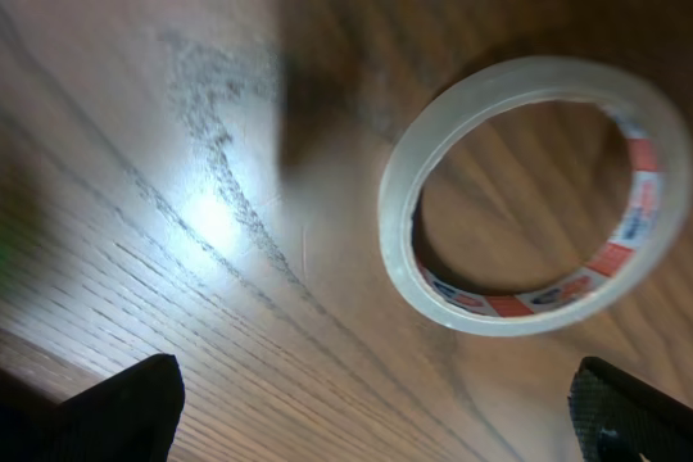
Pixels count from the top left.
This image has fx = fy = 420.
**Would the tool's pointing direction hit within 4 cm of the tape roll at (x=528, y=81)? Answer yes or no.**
No

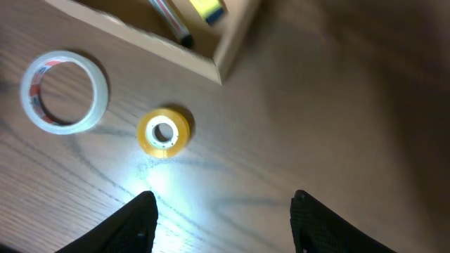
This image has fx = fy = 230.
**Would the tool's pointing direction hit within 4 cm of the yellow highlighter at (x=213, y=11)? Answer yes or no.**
No

